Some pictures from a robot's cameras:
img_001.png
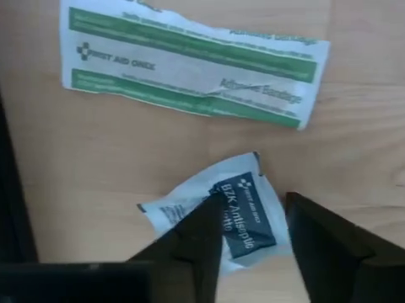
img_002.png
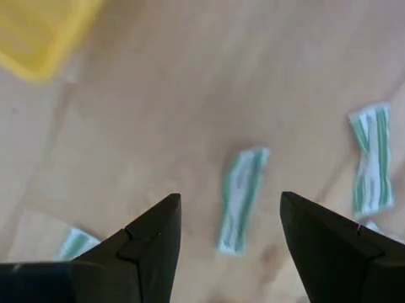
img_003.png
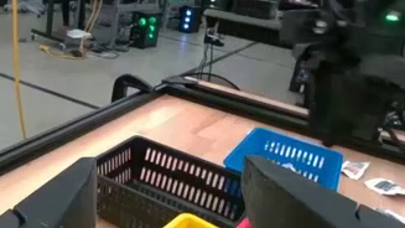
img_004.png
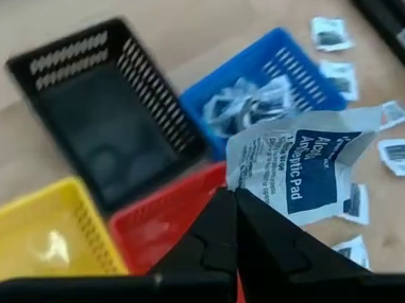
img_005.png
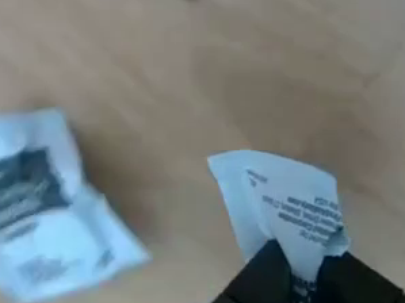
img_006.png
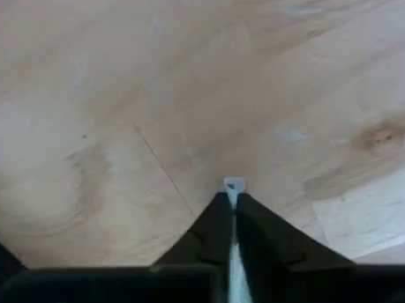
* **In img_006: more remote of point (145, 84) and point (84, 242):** point (84, 242)
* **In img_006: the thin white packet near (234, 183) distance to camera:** 9.7 centimetres
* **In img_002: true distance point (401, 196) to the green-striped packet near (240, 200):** 13.4 centimetres
